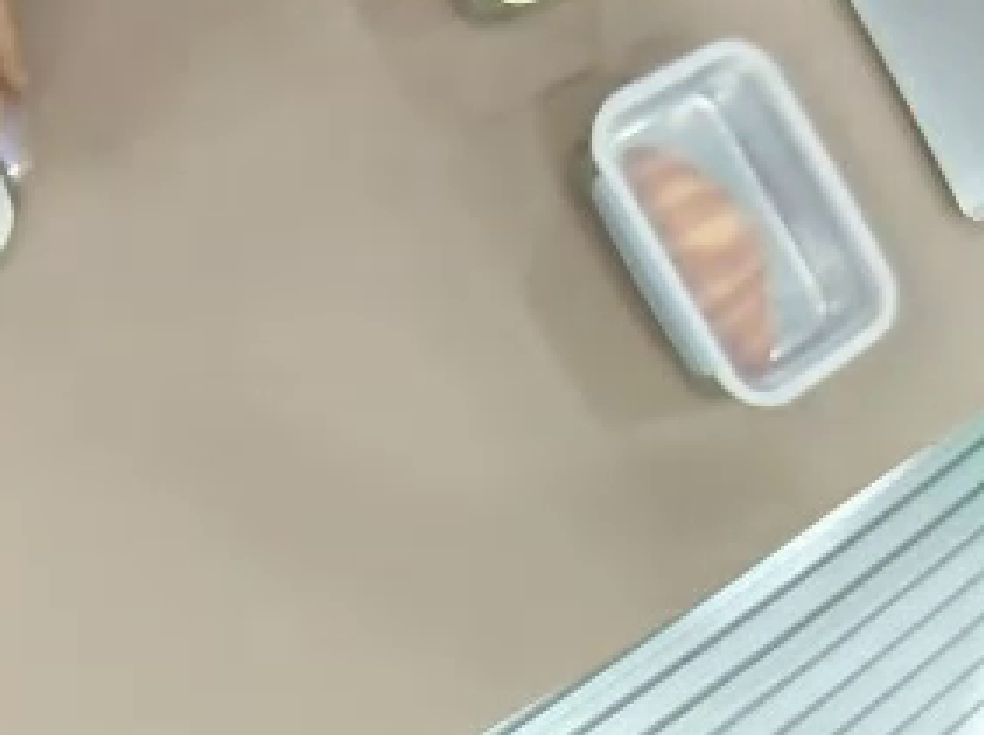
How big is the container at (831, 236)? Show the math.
Real span ~ 19.5 cm
Opposite edges: (649, 75), (825, 378)
Span in the image = sqrt((825 - 649)**2 + (378 - 75)**2) = 350 px
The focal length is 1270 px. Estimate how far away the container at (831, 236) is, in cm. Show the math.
Distance = focal length * real span / span in the image = 1270 * 19.5 / 350 = 70.8 cm
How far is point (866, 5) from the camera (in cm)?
74.8
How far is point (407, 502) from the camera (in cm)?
68.3
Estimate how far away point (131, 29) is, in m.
0.653
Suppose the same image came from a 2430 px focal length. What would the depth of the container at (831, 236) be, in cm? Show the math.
Distance = focal length * real span / span in the image = 2430 * 19.5 / 350 = 135.4 cm
